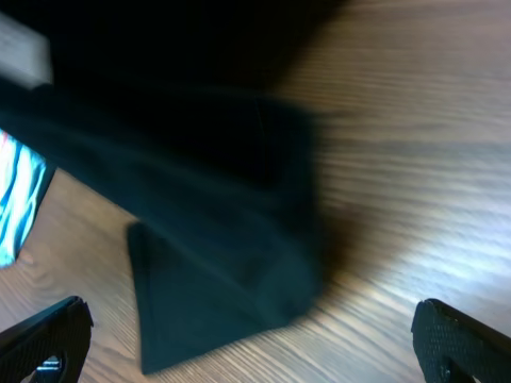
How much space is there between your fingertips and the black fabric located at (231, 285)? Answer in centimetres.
20 centimetres.

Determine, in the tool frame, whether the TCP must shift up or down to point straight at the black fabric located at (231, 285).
Down.

